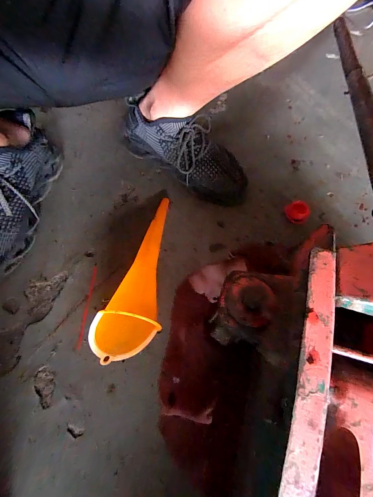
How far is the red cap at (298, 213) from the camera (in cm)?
42.6
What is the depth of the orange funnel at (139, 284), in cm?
32.9
